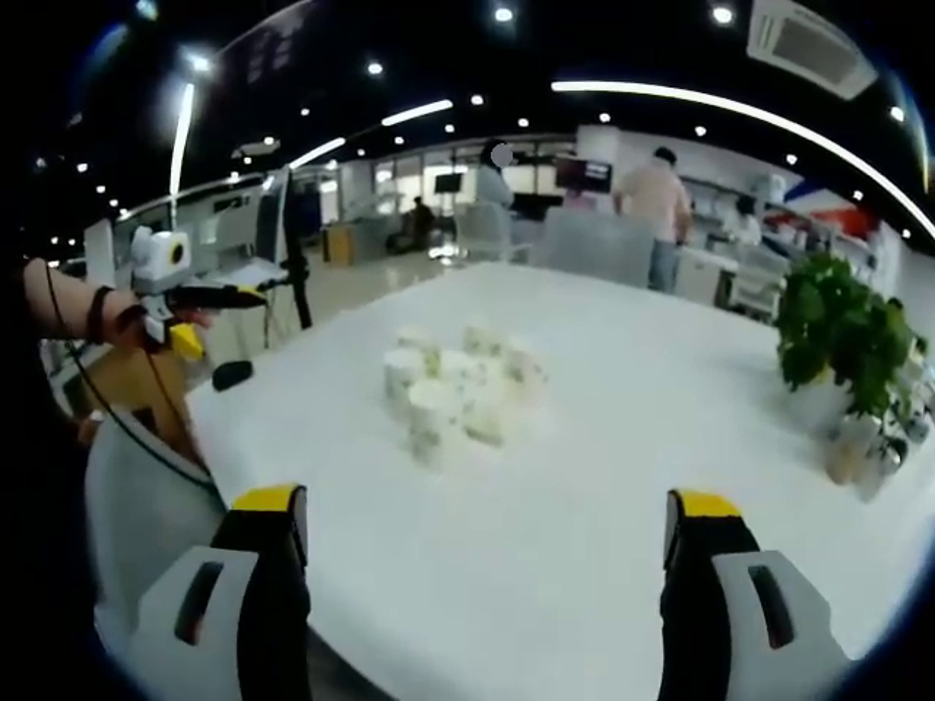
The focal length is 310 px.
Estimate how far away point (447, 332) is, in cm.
64.2
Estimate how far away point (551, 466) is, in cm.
32.7
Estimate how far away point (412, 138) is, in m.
4.938
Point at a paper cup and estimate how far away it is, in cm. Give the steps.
Pixel: (433, 405)
Endpoints: (409, 423), (458, 423)
Apparent span = 458 - 409 = 49 px
Real span ≈ 5.0 cm
Distance = focal length × real span / apparent span = 310 × 5.0 / 49 = 31.6 cm
